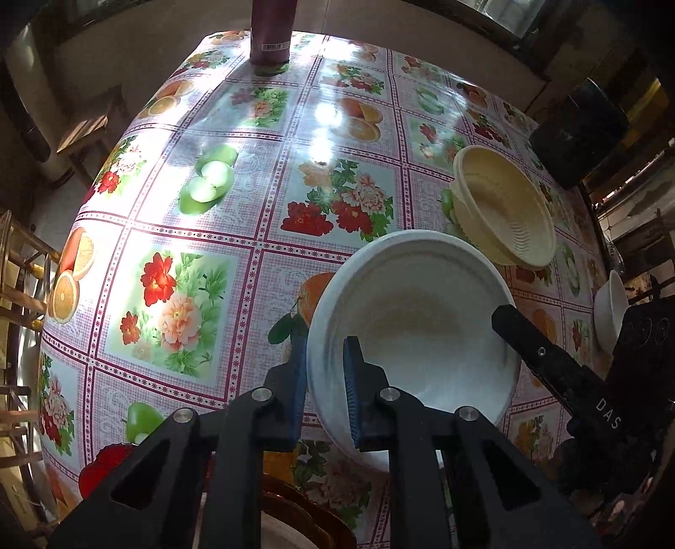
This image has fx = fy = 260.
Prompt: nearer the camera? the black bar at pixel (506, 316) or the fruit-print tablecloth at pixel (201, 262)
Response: Pretty sure it's the black bar.

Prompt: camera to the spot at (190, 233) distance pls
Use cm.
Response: Maybe 18.8 centimetres.

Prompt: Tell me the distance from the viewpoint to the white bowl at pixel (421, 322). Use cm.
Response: I'd estimate 15.1 centimetres.

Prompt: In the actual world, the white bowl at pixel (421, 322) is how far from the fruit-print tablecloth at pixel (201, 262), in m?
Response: About 0.160 metres, straight-line.

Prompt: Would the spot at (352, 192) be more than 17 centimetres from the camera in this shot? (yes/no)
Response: Yes

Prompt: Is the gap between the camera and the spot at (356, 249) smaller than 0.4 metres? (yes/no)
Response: Yes

